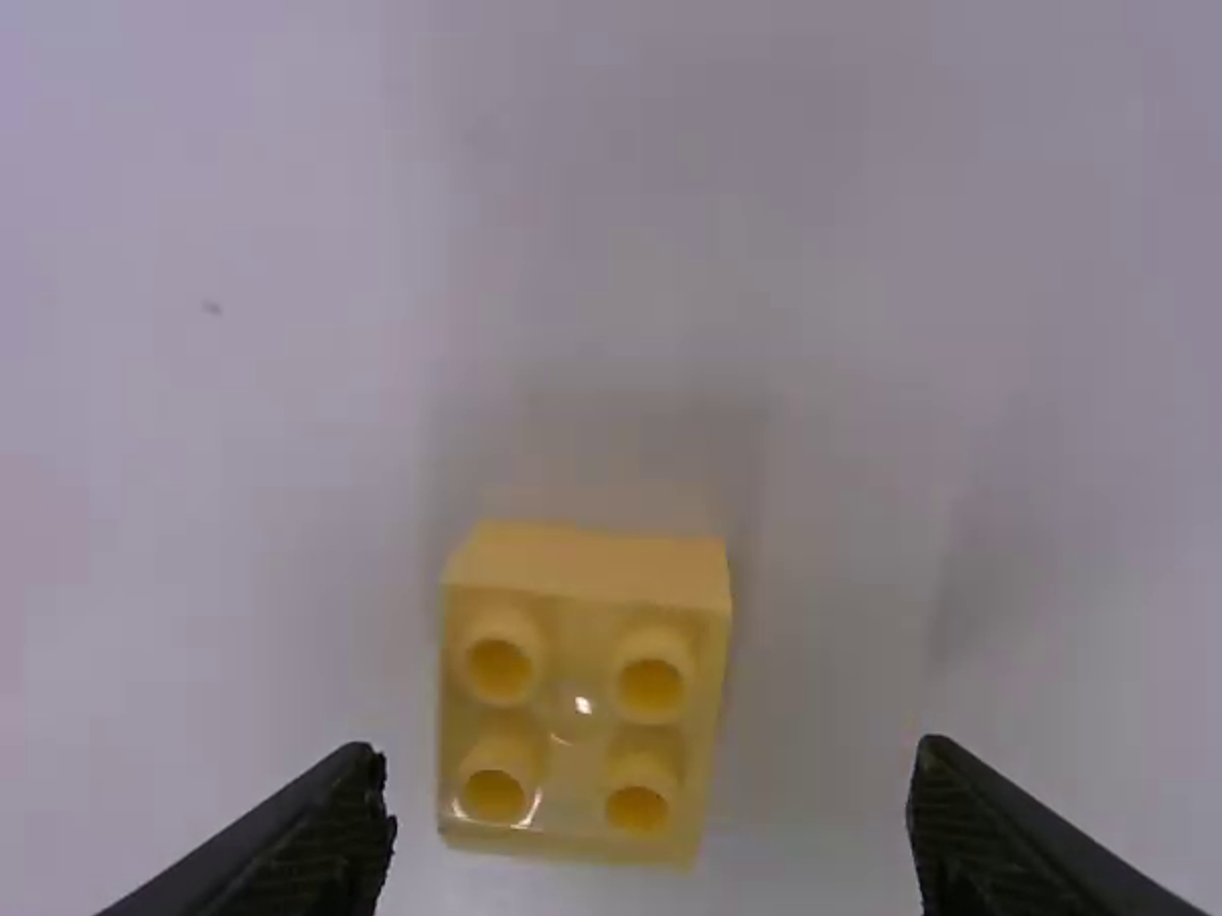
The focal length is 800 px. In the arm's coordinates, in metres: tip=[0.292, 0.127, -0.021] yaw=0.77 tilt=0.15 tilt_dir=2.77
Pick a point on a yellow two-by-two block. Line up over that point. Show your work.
Yellow two-by-two block: at (582, 700)
Where the gripper would land: (648, 786)
Offset right in the image ≈ -0.007 m
Offset up in the image ≈ 0.014 m
Image right, in the arm's axes = (cos(yaw), sin(yaw)) = (cos(0.77), sin(0.77)) = (0.718, 0.696)
Image up, in the arm's axes = (-sin(yaw), cos(yaw)) = (-0.696, 0.718)
Move = offset right · image right + offset up · image up = -0.007 · (0.718, 0.696) + 0.014 · (-0.696, 0.718) = (-0.015, 0.005) m
New position = tip + move = (0.292, 0.127) + (-0.015, 0.005) = (0.277, 0.132) m
Length of the move = √((-0.015)² + 0.005²) = 0.016 m
Lined up already (within 0.02 m)? 0.016 < 0.02, so yes
